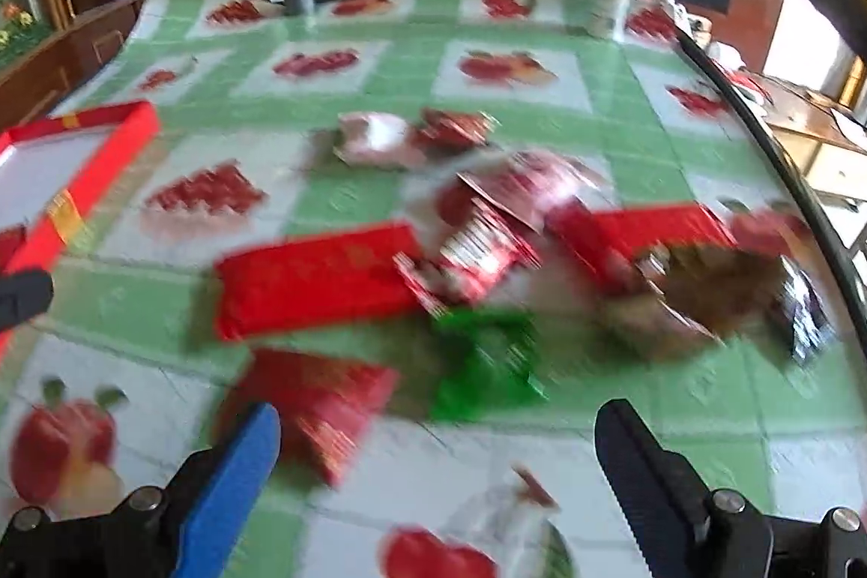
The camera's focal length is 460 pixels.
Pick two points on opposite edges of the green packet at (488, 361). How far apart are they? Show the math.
Real span: about 4.4 cm
Edges: (488, 412), (490, 308)
Apparent span = sqrt((490 - 488)^2 + (412 - 308)^2) = 104 px
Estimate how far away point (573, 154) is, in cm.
29.6
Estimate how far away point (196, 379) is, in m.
0.188
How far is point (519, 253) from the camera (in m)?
0.222
